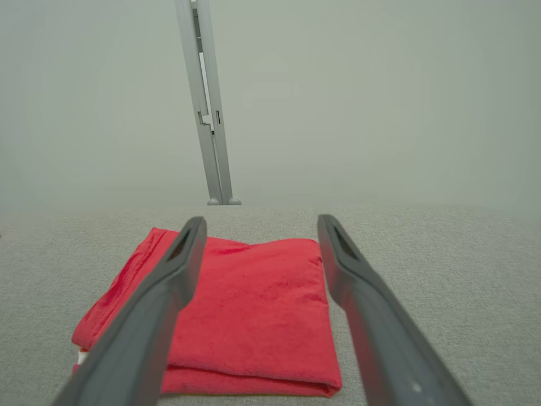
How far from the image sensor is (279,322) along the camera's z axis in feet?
0.79

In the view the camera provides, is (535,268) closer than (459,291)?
No

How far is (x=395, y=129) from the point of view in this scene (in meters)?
0.74

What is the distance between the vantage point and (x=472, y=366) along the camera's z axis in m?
0.23

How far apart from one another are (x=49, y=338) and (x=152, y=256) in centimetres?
12.4

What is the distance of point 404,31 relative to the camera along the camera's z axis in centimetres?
65.0

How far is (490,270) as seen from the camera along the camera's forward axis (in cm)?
32.6

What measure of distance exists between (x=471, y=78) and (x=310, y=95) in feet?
1.25

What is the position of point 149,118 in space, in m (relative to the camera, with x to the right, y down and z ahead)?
(-0.347, -0.242, 0.770)

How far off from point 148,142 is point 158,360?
838 mm

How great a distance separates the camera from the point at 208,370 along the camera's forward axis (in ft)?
0.71

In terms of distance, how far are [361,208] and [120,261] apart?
38.0 cm

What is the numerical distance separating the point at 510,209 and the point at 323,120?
0.60 m

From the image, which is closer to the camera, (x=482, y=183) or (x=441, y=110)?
(x=441, y=110)

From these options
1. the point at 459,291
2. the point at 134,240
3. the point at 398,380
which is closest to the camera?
the point at 398,380

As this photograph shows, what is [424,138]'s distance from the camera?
0.75 metres

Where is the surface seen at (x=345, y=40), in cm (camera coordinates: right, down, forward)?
(17.6, -38.4, 66.3)

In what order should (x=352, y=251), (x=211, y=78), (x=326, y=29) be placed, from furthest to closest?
1. (x=211, y=78)
2. (x=326, y=29)
3. (x=352, y=251)

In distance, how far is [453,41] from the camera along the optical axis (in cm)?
65.2

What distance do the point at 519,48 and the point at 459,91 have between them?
14.9 centimetres

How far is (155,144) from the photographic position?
2.630ft

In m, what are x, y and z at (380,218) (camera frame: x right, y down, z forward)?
(0.170, 0.024, 0.444)
